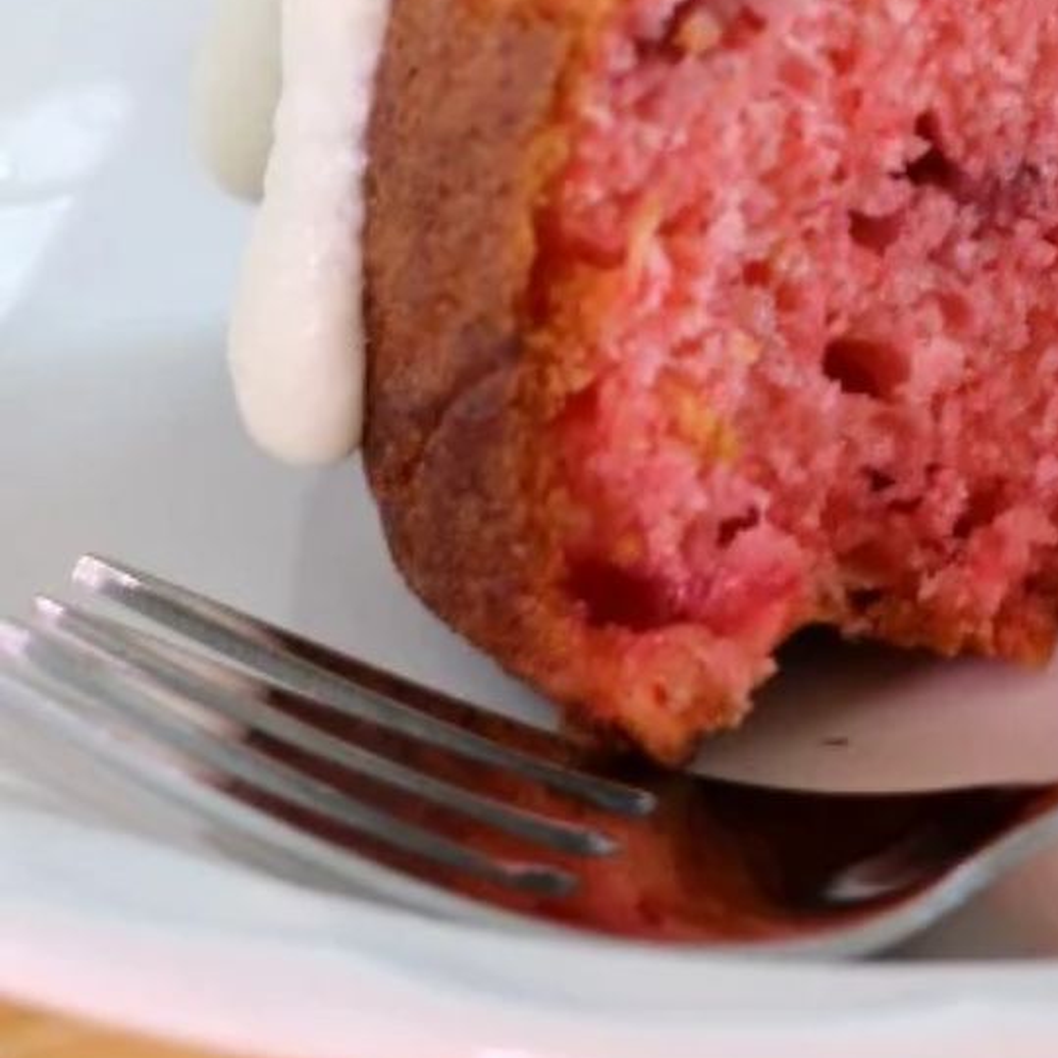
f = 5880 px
the fork tine at (297, 729) camera depth ... 0.325 m.
range to point (154, 654) ... 0.331 m.
spatial distance the fork tine at (297, 729) to point (674, 238) ... 0.034 m.
point (527, 432) distance to camera ... 0.335 m.
